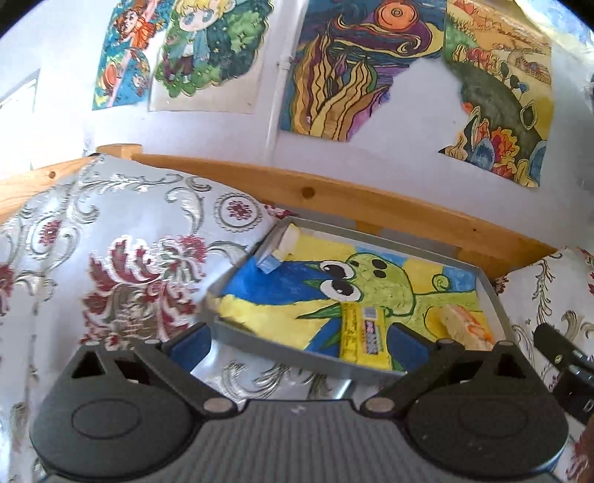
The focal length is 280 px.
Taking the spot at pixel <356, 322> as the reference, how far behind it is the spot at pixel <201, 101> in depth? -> 0.167 metres
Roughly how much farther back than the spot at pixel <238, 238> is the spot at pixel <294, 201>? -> 0.098 metres
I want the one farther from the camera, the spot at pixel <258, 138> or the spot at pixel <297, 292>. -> The spot at pixel <258, 138>
